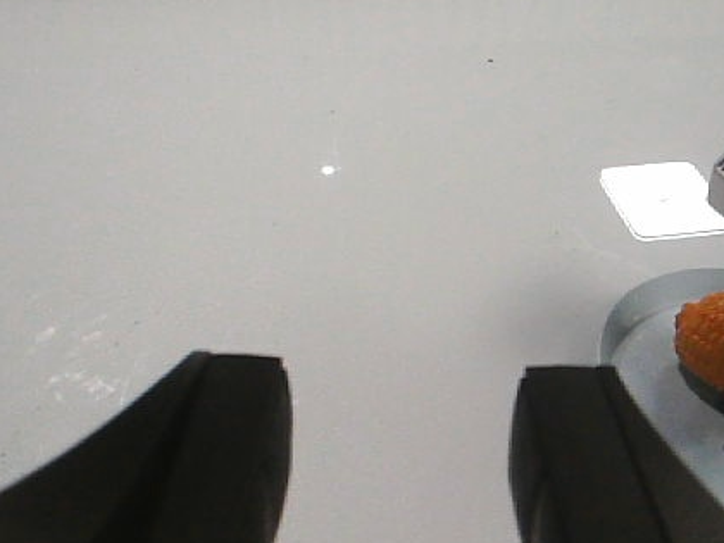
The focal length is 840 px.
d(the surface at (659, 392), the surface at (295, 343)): 8.0 in
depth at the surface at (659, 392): 18.1 in
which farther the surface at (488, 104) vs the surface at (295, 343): The surface at (488, 104)
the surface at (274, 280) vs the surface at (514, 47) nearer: The surface at (274, 280)
